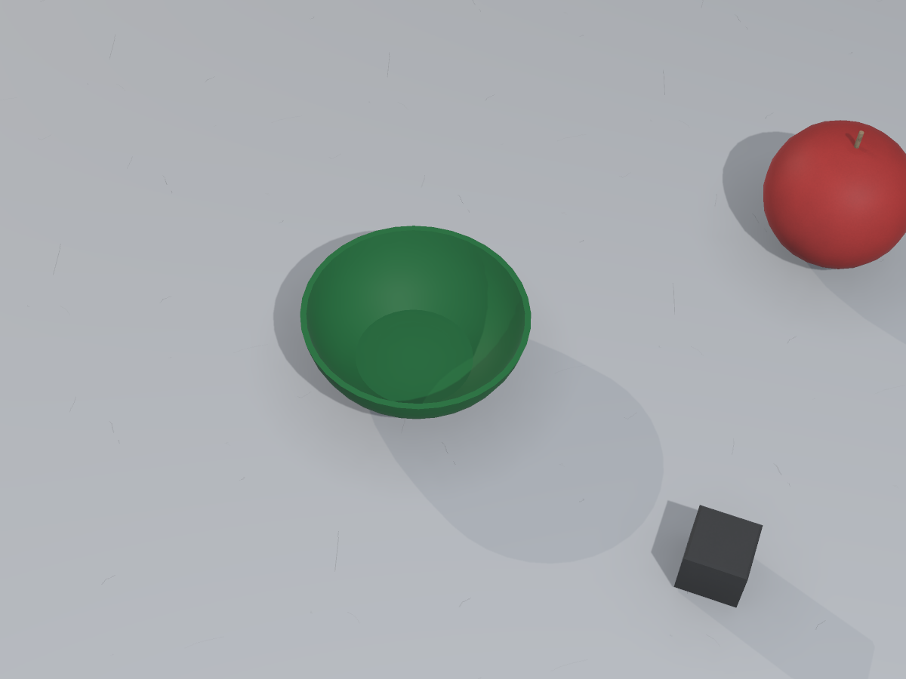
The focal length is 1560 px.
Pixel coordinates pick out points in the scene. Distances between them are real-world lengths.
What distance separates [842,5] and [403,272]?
1.165ft

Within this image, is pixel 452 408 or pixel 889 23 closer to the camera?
pixel 452 408

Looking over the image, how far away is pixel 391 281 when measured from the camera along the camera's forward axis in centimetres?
79.6

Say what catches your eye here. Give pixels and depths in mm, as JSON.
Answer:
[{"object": "block", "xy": [718, 556], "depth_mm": 692}]

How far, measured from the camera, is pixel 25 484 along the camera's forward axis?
733 mm

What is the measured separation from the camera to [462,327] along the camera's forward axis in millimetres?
793

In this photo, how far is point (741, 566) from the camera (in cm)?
68.9

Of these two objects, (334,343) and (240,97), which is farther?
(240,97)

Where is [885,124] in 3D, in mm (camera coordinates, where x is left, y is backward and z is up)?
(-250, -899, 124)

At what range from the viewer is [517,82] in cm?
90.7

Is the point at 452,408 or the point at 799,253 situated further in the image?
the point at 799,253

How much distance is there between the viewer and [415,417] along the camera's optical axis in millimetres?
732

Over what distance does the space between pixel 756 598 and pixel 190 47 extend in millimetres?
457

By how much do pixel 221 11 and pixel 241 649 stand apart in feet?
1.36

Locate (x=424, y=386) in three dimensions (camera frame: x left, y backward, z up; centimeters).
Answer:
(1.4, -77.1, -2.3)

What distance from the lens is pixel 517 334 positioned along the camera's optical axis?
2.496 ft

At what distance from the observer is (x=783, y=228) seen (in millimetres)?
803

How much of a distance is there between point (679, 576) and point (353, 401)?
17.2 cm
